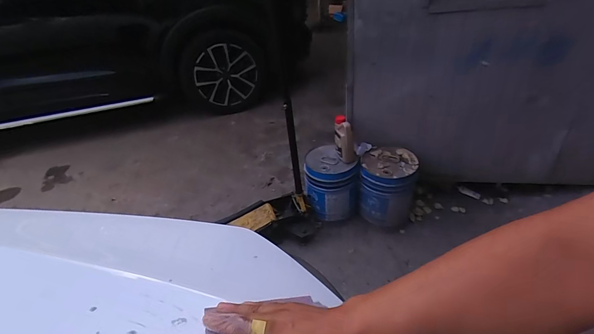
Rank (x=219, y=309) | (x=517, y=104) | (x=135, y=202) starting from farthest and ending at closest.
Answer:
(x=135, y=202) > (x=517, y=104) > (x=219, y=309)

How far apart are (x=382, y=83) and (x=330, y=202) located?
625mm

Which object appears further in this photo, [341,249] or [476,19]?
[341,249]

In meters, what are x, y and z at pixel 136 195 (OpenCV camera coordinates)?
(-1.024, 0.179, 2.077)

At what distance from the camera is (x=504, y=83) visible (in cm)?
146.7

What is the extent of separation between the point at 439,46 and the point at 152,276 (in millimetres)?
1403

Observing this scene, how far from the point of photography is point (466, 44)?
1370mm

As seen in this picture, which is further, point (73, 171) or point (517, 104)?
point (73, 171)

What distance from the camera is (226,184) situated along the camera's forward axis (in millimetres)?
2133

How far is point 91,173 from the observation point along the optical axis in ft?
7.413

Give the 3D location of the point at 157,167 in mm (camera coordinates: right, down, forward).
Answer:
(-1082, 2, 2538)

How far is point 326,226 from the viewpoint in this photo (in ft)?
5.400

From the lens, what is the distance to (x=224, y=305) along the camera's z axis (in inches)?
15.62

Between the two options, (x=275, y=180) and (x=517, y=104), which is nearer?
(x=517, y=104)

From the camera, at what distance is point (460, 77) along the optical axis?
4.776 feet

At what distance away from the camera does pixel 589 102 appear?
4.820 ft

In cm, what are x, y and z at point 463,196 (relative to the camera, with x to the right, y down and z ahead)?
(95.9, 17.2, 188.0)

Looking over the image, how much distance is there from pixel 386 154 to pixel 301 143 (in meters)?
0.983

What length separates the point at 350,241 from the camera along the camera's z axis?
1611 mm

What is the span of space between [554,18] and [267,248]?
58.14 inches

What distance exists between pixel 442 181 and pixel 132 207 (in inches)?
71.13

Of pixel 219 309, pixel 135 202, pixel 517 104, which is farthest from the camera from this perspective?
pixel 135 202

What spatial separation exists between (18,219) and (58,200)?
1810mm
